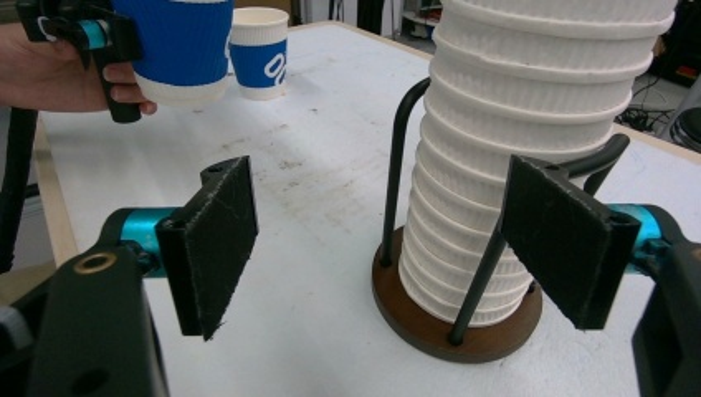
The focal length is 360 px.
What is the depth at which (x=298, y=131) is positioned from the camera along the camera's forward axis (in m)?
0.390

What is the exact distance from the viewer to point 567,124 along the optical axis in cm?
12.1

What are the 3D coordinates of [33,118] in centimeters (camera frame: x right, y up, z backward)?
(-31.4, 7.9, -35.4)

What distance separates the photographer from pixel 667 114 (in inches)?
73.74

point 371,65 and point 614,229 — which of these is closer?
point 614,229

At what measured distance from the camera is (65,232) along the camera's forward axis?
0.269m

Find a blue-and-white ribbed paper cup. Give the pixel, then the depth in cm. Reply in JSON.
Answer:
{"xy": [182, 42], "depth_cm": 21.1}

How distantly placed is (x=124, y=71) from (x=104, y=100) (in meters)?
0.048

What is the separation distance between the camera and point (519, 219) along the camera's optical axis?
101 millimetres

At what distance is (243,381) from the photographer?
0.188 m

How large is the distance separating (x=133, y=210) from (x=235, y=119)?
34.6cm

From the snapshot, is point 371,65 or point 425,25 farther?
point 425,25

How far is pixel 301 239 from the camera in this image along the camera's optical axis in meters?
0.267

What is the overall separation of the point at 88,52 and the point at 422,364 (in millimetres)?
289

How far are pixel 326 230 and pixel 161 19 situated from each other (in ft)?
0.559

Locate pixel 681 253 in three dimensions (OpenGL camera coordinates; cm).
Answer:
(6.4, -1.1, -6.9)

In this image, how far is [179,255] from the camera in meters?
0.070

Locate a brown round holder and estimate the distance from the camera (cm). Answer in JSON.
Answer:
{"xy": [430, 321], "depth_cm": 20.3}

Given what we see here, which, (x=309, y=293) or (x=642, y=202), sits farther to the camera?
(x=642, y=202)
